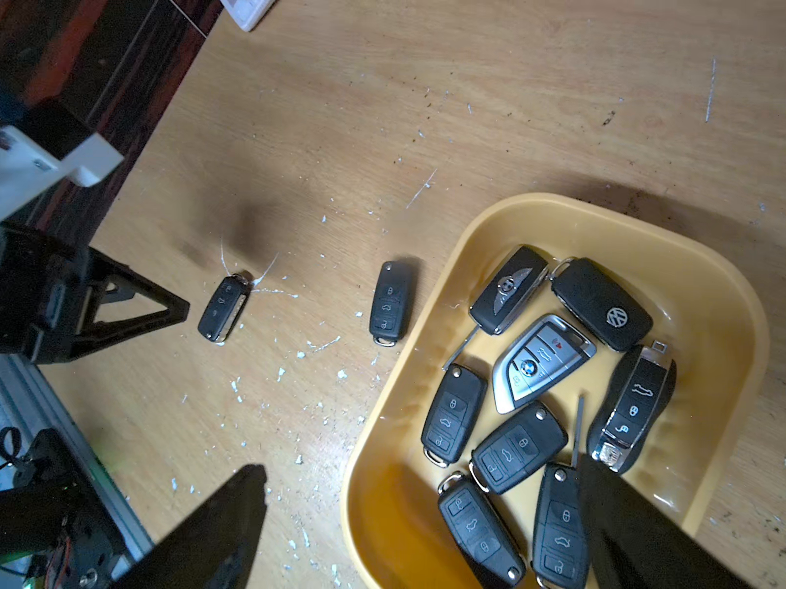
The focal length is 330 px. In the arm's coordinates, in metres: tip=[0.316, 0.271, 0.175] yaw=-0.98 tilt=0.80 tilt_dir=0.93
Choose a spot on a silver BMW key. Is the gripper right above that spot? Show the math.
Silver BMW key: at (550, 350)
Going straight down, the gripper lands at: (487, 427)
Offset right in the image ≈ 0.048 m
Offset up in the image ≈ 0.050 m
Image right, in the arm's axes = (cos(yaw), sin(yaw)) = (cos(-0.98), sin(-0.98)) = (0.557, -0.830)
Image up, in the arm's axes = (-sin(yaw), cos(yaw)) = (0.830, 0.557)
Move = offset right * image right + offset up * image up = 0.048 * (0.557, -0.830) + 0.050 * (0.830, 0.557) = (0.068, -0.012) m
Target = tip + move = (0.316, 0.271) + (0.068, -0.012) = (0.384, 0.259) m
Distance to move = sqrt(0.068^2 + (-0.012)^2) = 0.069 m
Lined up (within 0.02 m)? 0.069 >= 0.02, so no
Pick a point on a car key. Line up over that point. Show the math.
Car key: at (530, 438)
Going straight down, the gripper lands at: (487, 427)
Offset right in the image ≈ 0.030 m
Offset up in the image ≈ -0.004 m
Image right, in the arm's axes = (cos(yaw), sin(yaw)) = (cos(-0.98), sin(-0.98)) = (0.557, -0.830)
Image up, in the arm's axes = (-sin(yaw), cos(yaw)) = (0.830, 0.557)
Move = offset right * image right + offset up * image up = 0.030 * (0.557, -0.830) + (-0.004) * (0.830, 0.557) = (0.013, -0.027) m
Target = tip + move = (0.316, 0.271) + (0.013, -0.027) = (0.329, 0.244) m
Distance to move = sqrt(0.013^2 + (-0.027)^2) = 0.030 m
Lined up to begin with (within 0.02 m)? 0.030 >= 0.02, so no
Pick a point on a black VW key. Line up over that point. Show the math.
Black VW key: at (478, 528)
Going straight down, the gripper lands at: (487, 427)
Offset right in the image ≈ -0.008 m
Offset up in the image ≈ -0.058 m
Image right, in the arm's axes = (cos(yaw), sin(yaw)) = (cos(-0.98), sin(-0.98)) = (0.557, -0.830)
Image up, in the arm's axes = (-sin(yaw), cos(yaw)) = (0.830, 0.557)
Move = offset right * image right + offset up * image up = -0.008 * (0.557, -0.830) + (-0.058) * (0.830, 0.557) = (-0.053, -0.026) m
Target = tip + move = (0.316, 0.271) + (-0.053, -0.026) = (0.263, 0.245) m
Distance to move = sqrt((-0.053)^2 + (-0.026)^2) = 0.059 m
Lined up to begin with (within 0.02 m)? 0.059 >= 0.02, so no
